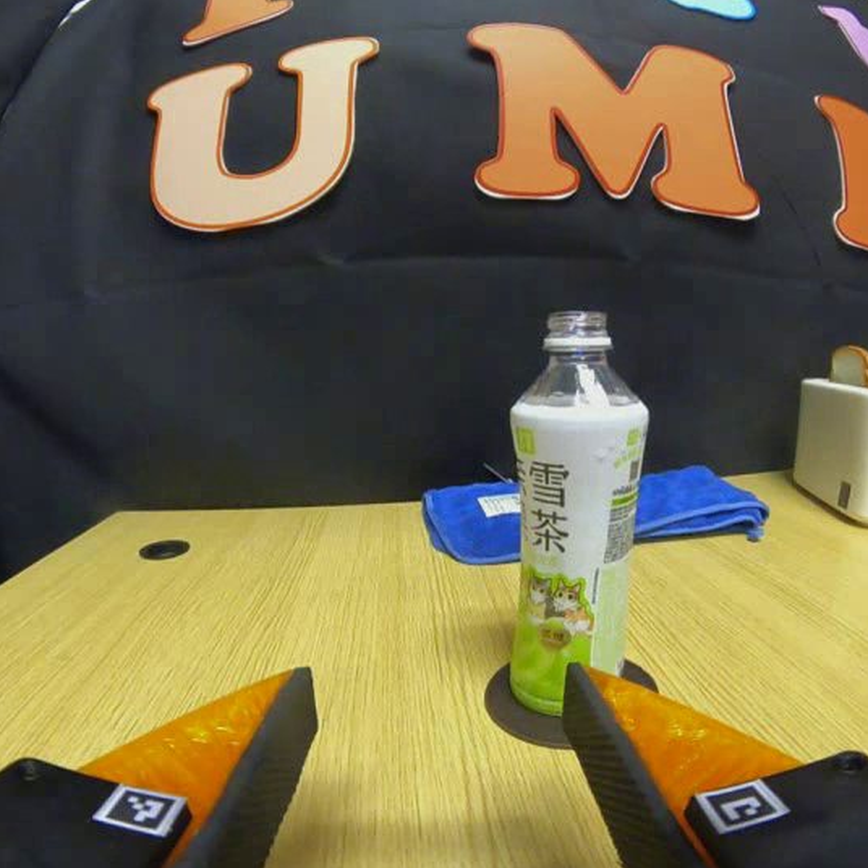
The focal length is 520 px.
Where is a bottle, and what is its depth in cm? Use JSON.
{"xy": [582, 416], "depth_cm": 17.6}
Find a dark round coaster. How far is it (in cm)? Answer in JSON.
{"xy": [538, 727], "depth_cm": 20.4}
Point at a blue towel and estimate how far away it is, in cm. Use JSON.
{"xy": [689, 506], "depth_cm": 43.2}
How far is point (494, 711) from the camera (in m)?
0.220
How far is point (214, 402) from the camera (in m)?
0.516
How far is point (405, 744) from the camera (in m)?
0.202
